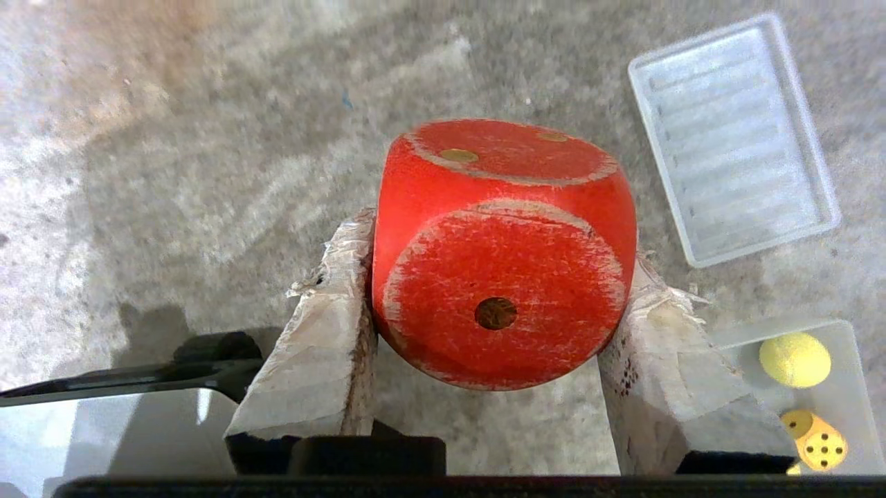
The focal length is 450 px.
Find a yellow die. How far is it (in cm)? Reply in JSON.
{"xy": [817, 441], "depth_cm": 49.7}
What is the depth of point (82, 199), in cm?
62.1
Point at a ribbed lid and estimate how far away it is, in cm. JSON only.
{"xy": [734, 138], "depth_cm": 53.9}
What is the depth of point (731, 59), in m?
0.535
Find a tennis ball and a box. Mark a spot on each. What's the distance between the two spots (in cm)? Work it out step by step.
Tennis ball: at (795, 359), depth ≈ 49.1 cm
Box: at (847, 387), depth ≈ 48.1 cm
Gap across the image ≈ 5.7 cm
Depth gap = 49.1 - 48.1 = 1.0 cm
Distance = √(gap across the image² + depth gap²) = √(5.7² + 1.0²) = 5.8 cm
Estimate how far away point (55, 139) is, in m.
0.620
